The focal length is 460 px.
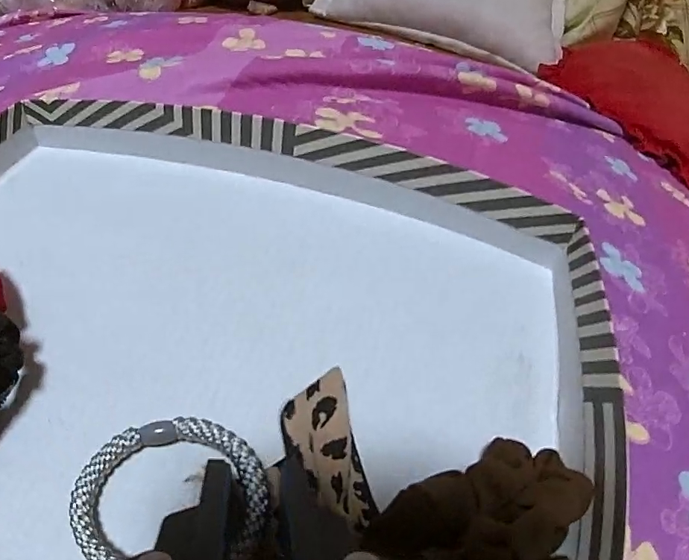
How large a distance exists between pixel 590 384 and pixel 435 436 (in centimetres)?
6.3

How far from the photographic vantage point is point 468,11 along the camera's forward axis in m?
0.61

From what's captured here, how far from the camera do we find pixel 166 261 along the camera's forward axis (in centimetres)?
18.3

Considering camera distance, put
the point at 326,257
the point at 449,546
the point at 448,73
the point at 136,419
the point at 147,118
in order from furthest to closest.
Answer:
the point at 448,73
the point at 147,118
the point at 326,257
the point at 136,419
the point at 449,546

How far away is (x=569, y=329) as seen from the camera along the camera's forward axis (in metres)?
0.18

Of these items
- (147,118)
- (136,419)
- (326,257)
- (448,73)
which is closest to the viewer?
(136,419)

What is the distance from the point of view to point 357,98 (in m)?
0.34

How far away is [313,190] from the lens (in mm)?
229

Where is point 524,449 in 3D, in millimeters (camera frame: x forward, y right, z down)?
(131, 60, 50)

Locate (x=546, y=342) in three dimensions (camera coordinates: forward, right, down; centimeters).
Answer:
(18.8, 9.1, 2.4)

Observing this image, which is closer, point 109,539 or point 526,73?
point 109,539

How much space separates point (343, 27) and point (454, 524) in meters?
0.73

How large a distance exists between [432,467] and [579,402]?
64 millimetres

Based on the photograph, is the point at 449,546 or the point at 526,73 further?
the point at 526,73

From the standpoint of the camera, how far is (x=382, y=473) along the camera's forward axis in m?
0.14

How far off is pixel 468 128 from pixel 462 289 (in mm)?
188

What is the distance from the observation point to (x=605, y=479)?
0.12 metres

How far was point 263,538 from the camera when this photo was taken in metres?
0.10

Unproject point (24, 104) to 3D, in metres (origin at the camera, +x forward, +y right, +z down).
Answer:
(0.221, -0.190, -0.122)

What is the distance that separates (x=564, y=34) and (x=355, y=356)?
32.15 inches

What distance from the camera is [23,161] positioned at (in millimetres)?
229

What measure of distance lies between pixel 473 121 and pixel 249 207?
0.22 m

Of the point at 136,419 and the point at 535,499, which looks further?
the point at 136,419
